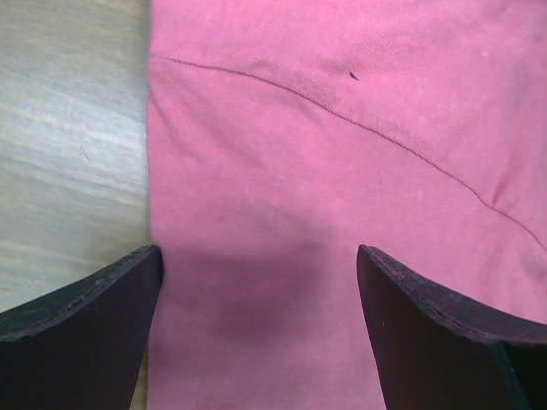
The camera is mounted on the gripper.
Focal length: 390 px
The picture puts the spot at column 488, row 8 at a depth of 19.1 centimeters.
The actual distance between the spot at column 377, row 58 and the spot at column 403, row 7 is close to 2.8 centimeters.
The actual distance between the spot at column 440, row 148 and the spot at column 67, row 140 is close to 15.8 centimeters.
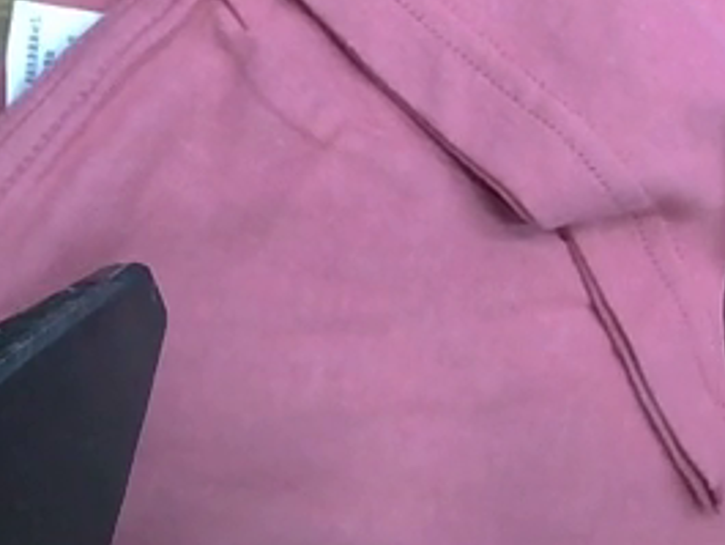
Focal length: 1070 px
The picture puts the spot at column 433, row 466 at a depth of 21.3 centimeters.
The actual distance between the spot at column 521, row 26 and the spot at column 212, row 6 is close to 6.3 centimeters.
The actual distance between the spot at column 433, row 466 and the spot at column 655, row 283 is close to 6.7 centimeters.
